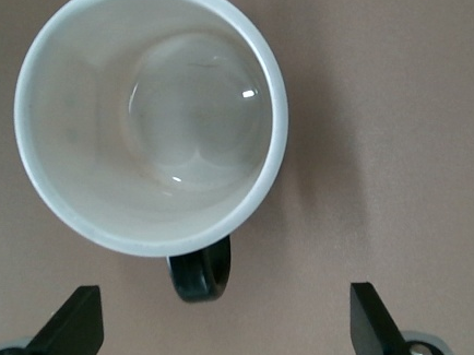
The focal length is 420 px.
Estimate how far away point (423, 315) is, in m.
0.23
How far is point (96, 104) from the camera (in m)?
0.20
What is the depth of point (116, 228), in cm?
15.0
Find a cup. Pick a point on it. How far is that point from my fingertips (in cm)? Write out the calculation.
Where the fingertips would meet: at (227, 289), depth ≈ 16.4 cm
Cup: at (151, 109), depth ≈ 22.8 cm
Ahead = object depth − fingertip depth = 22.8 − 16.4 = 6.4 cm
Right of the fingertips ≈ -4.5 cm
Down from the fingertips ≈ -7.4 cm
Straight-line distance = √(ahead² + right² + down²) = √(6.4² + (-4.5)² + (-7.4)²) = 10.8 cm
